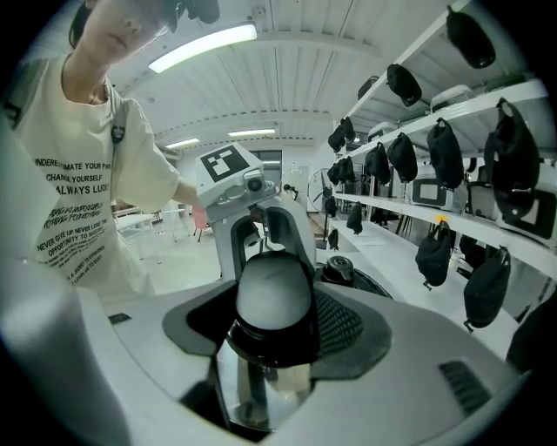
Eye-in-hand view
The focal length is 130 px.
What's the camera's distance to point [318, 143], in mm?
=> 4188 mm
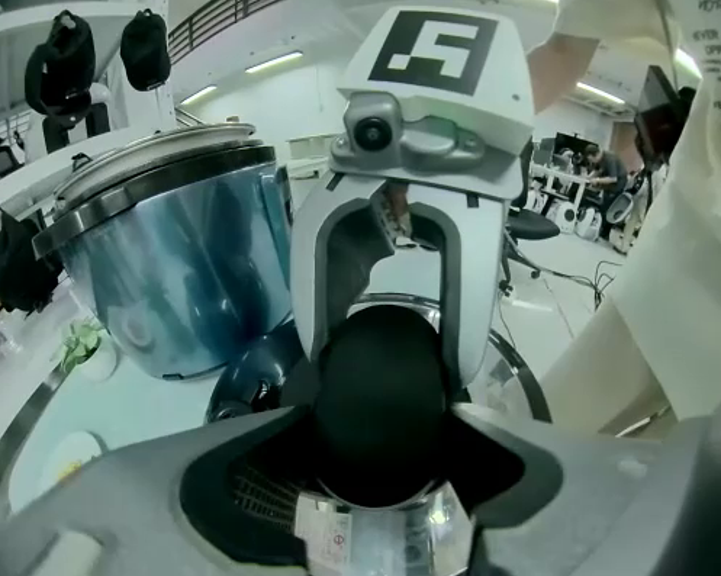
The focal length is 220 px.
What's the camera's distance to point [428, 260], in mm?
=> 371 mm
